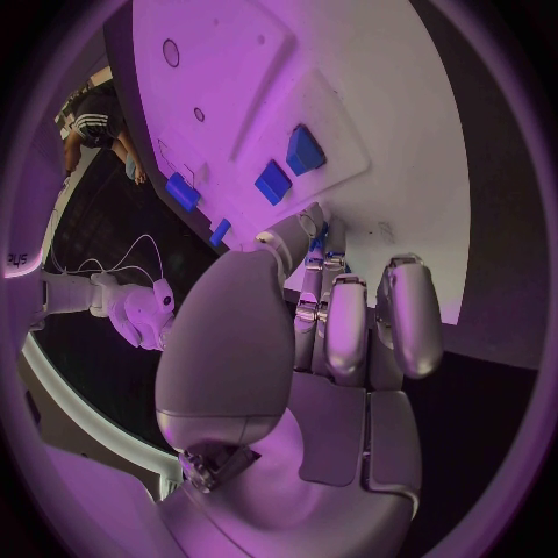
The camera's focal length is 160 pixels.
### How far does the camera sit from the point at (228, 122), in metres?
0.095 metres

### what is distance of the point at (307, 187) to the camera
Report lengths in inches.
4.3 inches

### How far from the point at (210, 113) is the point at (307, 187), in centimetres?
9.3 centimetres

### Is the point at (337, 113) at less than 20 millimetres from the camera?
no

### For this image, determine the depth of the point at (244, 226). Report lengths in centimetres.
23.9 centimetres

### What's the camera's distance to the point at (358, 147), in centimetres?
7.0 centimetres

